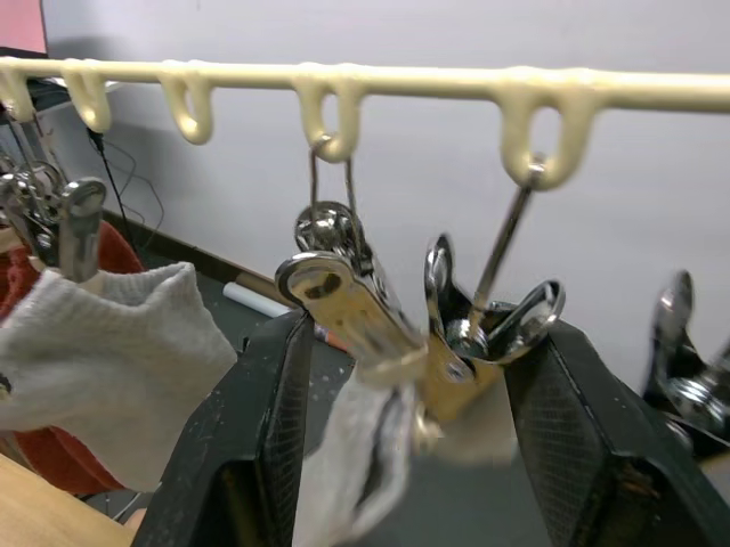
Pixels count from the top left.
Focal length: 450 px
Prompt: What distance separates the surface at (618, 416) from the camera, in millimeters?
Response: Looks like 64 mm.

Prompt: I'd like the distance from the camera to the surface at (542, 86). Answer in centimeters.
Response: I'd say 8.0 cm.

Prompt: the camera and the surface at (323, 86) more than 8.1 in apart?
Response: no

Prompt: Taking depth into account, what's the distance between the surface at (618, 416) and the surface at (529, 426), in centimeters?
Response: About 1.9 cm, straight-line.

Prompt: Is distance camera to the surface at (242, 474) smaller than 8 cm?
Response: yes

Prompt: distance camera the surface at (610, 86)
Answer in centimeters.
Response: I'd estimate 7.6 cm.

